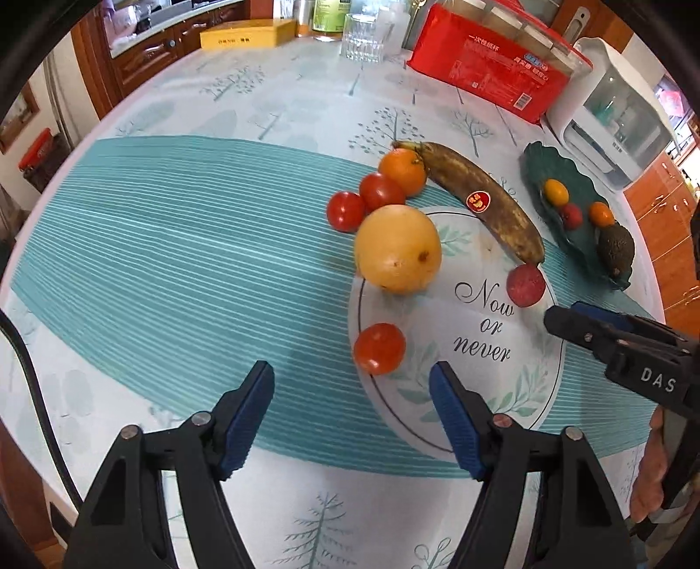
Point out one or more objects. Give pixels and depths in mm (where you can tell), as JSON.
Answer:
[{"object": "browned banana", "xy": [486, 205], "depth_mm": 196}, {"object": "lone tomato", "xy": [379, 349], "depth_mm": 140}, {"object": "yellow box", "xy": [245, 37]}, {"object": "large yellow orange", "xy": [397, 248], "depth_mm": 138}, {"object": "tangerine", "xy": [403, 172], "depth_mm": 185}, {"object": "glass", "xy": [362, 37]}]

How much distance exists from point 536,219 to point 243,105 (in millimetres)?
358

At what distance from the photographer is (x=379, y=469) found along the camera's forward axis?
13.7 centimetres

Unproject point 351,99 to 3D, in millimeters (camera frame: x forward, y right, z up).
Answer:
(263, 4, 239)

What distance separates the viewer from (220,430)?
0.069 meters

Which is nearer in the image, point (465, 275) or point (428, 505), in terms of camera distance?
point (428, 505)

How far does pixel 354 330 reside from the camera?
16.5 cm

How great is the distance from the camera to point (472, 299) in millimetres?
187

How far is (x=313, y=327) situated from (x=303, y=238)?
0.063m

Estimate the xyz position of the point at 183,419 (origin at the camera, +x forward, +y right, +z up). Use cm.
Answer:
(12.8, -10.0, -7.4)

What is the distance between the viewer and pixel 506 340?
7.10 inches

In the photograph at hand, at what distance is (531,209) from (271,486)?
35.2 centimetres

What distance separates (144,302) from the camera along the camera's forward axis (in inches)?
5.80

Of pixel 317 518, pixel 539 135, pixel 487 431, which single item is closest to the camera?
pixel 487 431

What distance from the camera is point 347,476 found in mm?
133

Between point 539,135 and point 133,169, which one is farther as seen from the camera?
point 539,135

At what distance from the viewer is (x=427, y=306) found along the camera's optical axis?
0.587 ft

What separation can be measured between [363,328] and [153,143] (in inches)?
11.42
